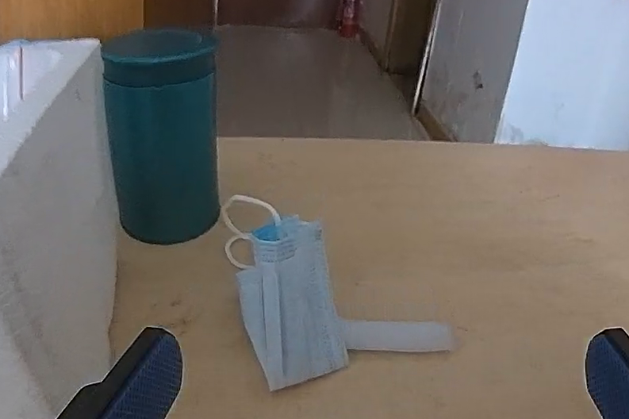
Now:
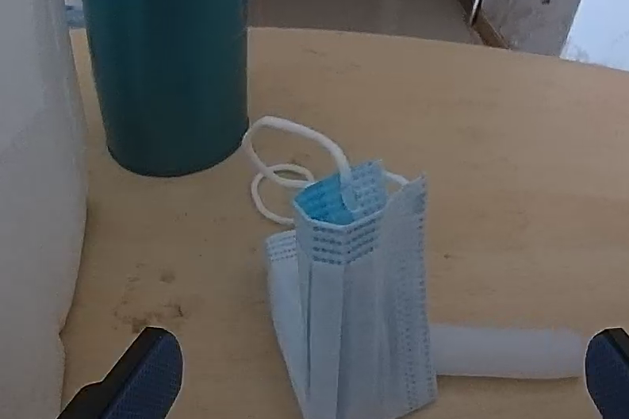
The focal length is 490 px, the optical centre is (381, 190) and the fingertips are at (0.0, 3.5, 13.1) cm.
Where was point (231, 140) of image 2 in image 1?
[211, 218]
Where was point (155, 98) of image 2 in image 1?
[160, 191]
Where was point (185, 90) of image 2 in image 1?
[180, 185]
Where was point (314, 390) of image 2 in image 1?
[270, 356]
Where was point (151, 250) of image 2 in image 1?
[164, 288]
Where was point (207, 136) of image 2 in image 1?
[195, 217]
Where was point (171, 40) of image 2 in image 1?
[170, 153]
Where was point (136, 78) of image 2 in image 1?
[147, 179]
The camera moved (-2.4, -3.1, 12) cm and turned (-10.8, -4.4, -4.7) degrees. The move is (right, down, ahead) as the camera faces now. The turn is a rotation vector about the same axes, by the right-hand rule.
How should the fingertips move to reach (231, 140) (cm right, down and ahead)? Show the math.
In image 1: (211, 218)
Lens distortion: too large to triangulate
Depth by eye ≈ 25.4 cm
Right of the camera ≈ -8.1 cm
Down from the camera ≈ -2.7 cm
From the fingertips = (right, down, depth) - fingertips = (-8.1, -2.7, 25.4) - (0.0, 3.5, 13.1) = (-8.1, -6.2, 12.3) cm
Is that point where the fingertips would close? no
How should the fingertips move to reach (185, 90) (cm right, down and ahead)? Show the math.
In image 1: (180, 185)
Lens distortion: too large to triangulate
Depth by eye ≈ 21.3 cm
Right of the camera ≈ -9.2 cm
Down from the camera ≈ -4.7 cm
From the fingertips = (right, down, depth) - fingertips = (-9.2, -4.7, 21.3) - (0.0, 3.5, 13.1) = (-9.2, -8.2, 8.2) cm
Is that point where the fingertips would close? no
